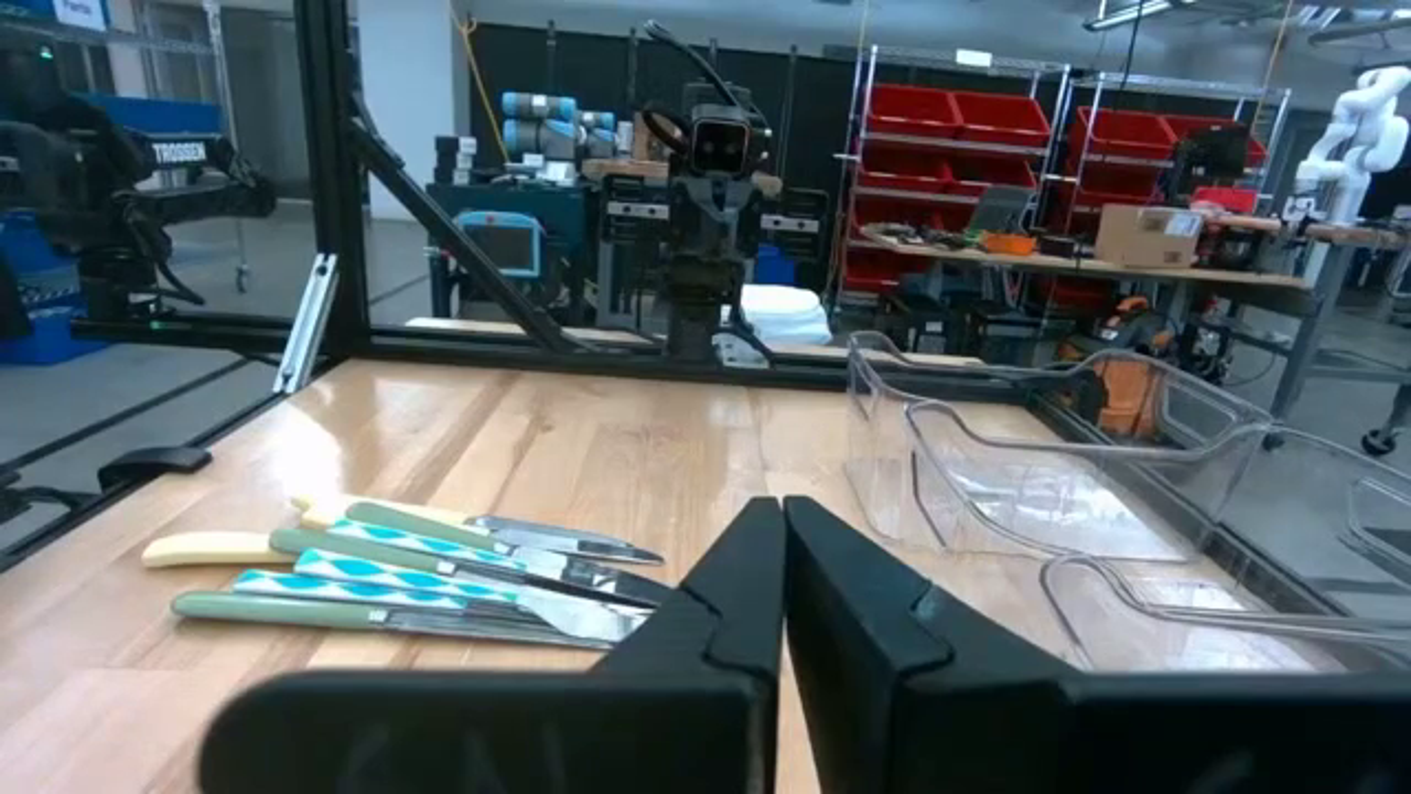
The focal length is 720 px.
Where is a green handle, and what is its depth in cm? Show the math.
Pixel: (192, 605)
Edges: (172, 602), (368, 617)
Apparent size = √((368 − 172)² + (617 − 602)²) = 197 px
True size ≈ 9.5 cm
Depth = focal length × true size ÷ apparent size = 720 × 9.5 ÷ 197 = 34.7 cm
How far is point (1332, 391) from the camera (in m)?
3.32
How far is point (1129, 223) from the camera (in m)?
2.85
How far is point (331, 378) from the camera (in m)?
0.68
